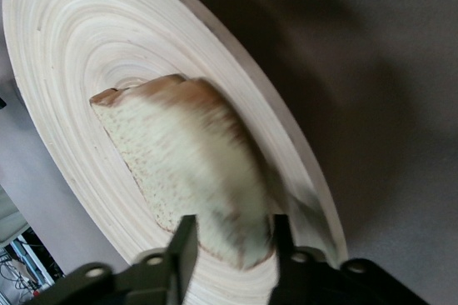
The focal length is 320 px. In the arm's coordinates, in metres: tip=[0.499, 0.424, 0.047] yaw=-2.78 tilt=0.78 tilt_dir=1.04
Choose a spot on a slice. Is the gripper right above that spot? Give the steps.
Slice: at (185, 146)
Where the gripper would land: (233, 232)
Gap right in the image ≈ -0.020 m
Gap up in the image ≈ 0.050 m
Image right, in the arm's axes = (cos(yaw), sin(yaw)) = (cos(-2.78), sin(-2.78)) = (-0.935, -0.354)
Image up, in the arm's axes = (-sin(yaw), cos(yaw)) = (0.354, -0.935)
Move = gap right × image right + gap up × image up = -0.020 × (-0.935, -0.354) + 0.050 × (0.354, -0.935) = (0.036, -0.040) m
Goal = tip + move = (0.499, 0.424) + (0.036, -0.040) = (0.535, 0.384) m
Distance to move = √(0.036² + (-0.040)²) = 0.054 m
Lined up (within 0.02 m)? 0.054 ≥ 0.02, so no
